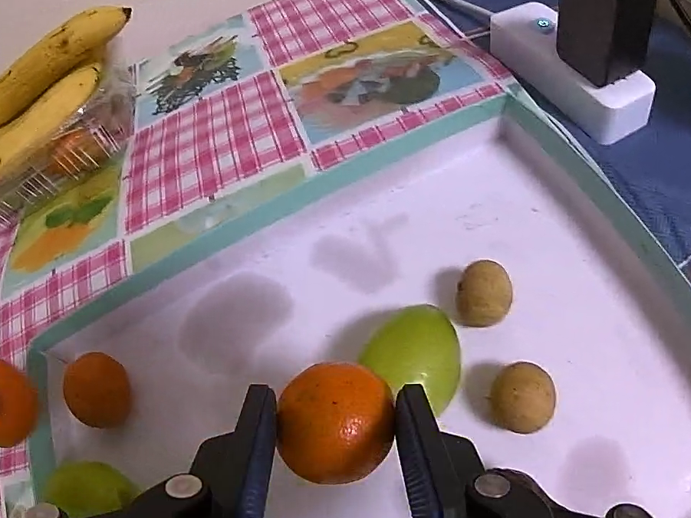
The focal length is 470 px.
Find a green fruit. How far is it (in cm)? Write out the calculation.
Location: (416, 347)
Opposite edges: (386, 322), (455, 390)
Span in the image = √((455 − 386)² + (390 − 322)²) = 97 px
True span ≈ 3.5 cm
Distance = focal length × true span / span in the image = 470 × 3.5 / 97 = 17.0 cm
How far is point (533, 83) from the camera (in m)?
0.264
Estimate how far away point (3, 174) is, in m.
0.286
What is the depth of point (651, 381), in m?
0.161
